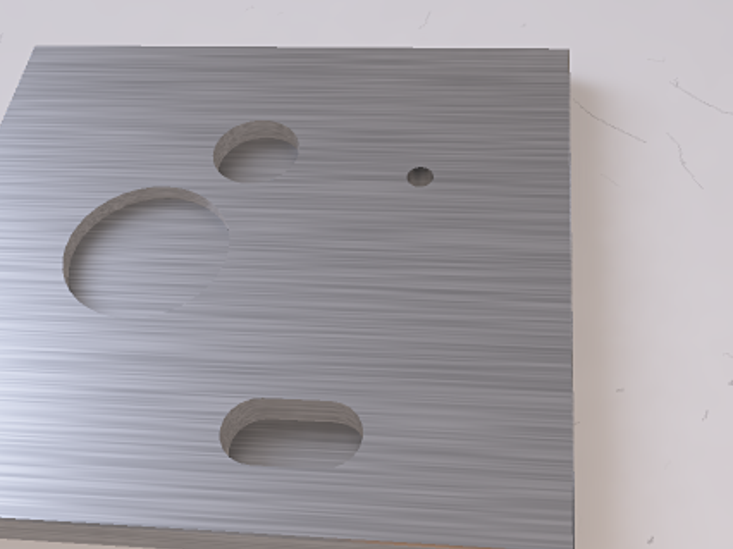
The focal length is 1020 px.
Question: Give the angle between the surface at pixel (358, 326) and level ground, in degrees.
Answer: ~0°

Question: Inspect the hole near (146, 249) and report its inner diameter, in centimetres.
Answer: ~4.1 cm

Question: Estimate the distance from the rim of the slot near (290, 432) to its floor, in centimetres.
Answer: ~0.9 cm

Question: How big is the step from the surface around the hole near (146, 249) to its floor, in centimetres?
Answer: ~0.4 cm

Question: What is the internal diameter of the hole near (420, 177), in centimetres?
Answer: ~0.7 cm

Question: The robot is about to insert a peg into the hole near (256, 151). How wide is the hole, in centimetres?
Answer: ~2.3 cm

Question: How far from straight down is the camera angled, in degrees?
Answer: ~38°

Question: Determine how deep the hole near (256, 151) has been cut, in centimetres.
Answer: ~0.6 cm

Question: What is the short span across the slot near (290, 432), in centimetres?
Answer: ~1.6 cm

